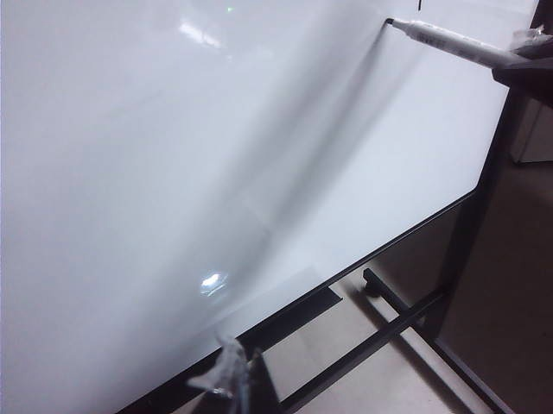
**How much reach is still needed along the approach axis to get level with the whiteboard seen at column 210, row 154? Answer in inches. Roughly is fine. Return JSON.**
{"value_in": 10}

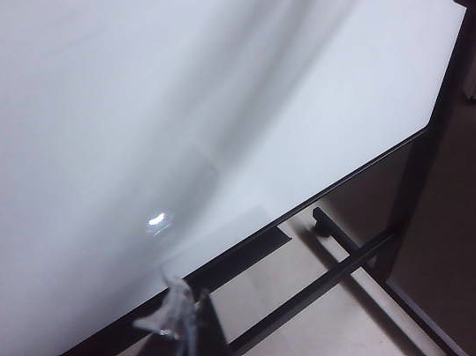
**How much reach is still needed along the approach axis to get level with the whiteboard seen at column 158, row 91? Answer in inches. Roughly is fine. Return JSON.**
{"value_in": 10}

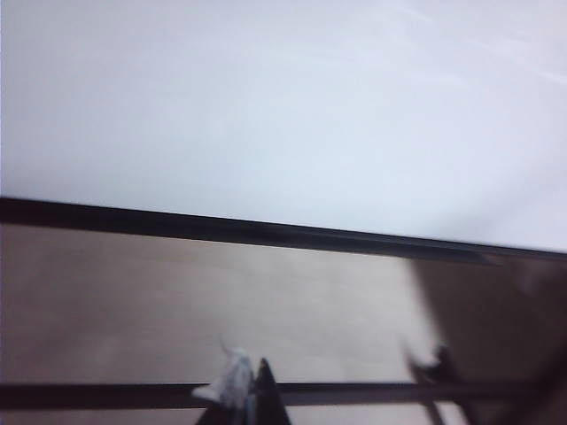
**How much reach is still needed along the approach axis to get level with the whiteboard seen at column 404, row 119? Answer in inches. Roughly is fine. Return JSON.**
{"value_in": 14}

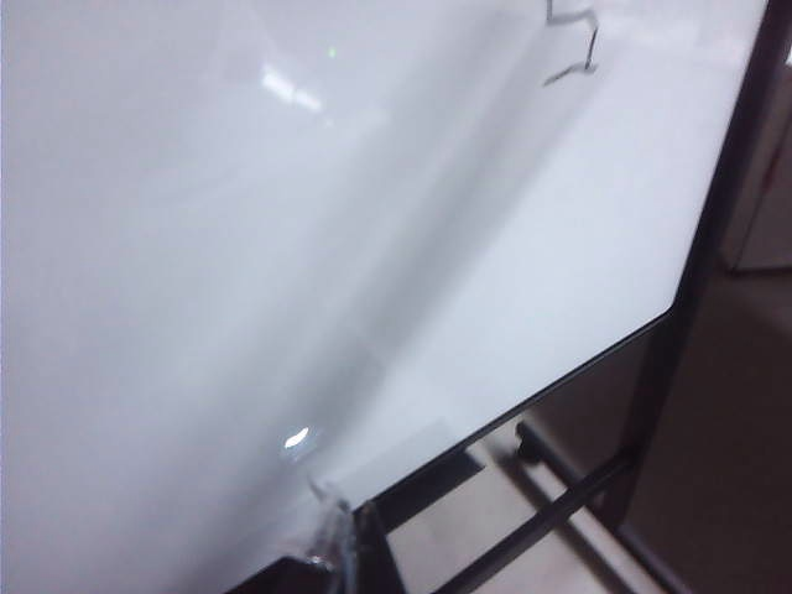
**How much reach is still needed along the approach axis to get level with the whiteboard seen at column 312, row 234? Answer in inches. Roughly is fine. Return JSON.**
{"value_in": 10}

